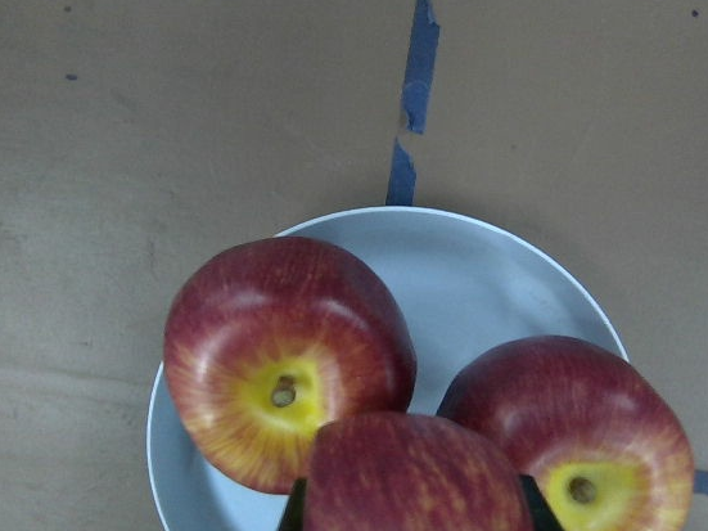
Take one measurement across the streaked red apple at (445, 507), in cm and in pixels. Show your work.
Actual size ≈ 4.6 cm
Opposite edges: (305, 507), (526, 507)
Apparent size = 526 - 305 = 221 px
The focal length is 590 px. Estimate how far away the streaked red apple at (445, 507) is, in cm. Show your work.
Distance = focal length · actual size / apparent size = 590 · 4.6 / 221 = 12.3 cm
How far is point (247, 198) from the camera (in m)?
0.23
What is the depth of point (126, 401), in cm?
24.0
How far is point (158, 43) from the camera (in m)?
0.22
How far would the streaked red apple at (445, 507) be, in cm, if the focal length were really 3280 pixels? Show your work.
Distance = focal length · actual size / apparent size = 3280 · 4.6 / 221 = 68.3 cm
